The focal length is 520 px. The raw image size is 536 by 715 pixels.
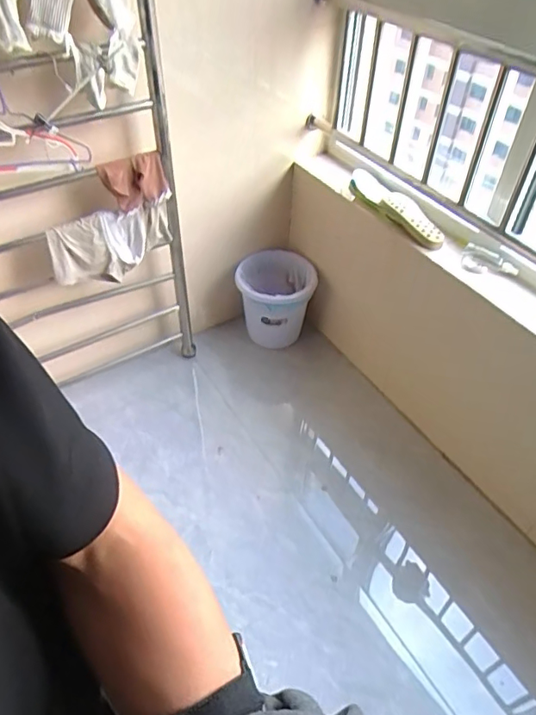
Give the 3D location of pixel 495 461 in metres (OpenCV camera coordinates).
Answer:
(0.645, 0.295, 1.483)

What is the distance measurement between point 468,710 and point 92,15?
246.9cm

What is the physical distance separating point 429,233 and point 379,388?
1.913 ft

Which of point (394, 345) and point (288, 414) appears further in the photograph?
point (288, 414)

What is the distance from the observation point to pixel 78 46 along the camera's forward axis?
1.083 meters

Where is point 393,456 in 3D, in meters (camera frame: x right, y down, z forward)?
(0.404, 0.321, 1.681)

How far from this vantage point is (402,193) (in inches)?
56.34

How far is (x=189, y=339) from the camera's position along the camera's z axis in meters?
1.779

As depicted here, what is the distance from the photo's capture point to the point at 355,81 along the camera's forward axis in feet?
5.467

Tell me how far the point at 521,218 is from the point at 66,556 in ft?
4.547

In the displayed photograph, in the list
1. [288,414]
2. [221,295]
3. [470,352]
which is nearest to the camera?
[470,352]

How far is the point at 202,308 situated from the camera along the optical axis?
208.9 centimetres

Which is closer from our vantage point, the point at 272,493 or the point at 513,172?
the point at 513,172

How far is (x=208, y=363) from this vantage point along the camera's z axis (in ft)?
6.260

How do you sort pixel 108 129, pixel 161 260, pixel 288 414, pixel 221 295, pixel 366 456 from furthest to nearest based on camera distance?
pixel 288 414
pixel 221 295
pixel 366 456
pixel 161 260
pixel 108 129

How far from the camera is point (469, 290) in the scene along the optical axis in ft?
4.246

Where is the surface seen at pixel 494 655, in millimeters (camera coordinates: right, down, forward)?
(784, 1035, 1809)

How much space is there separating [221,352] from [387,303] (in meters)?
0.631

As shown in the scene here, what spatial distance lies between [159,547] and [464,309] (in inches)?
47.36

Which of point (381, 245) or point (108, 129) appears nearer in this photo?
point (108, 129)

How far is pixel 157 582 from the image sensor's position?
30.4 cm

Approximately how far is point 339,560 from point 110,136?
4.069 feet

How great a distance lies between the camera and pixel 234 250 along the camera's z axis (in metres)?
1.929
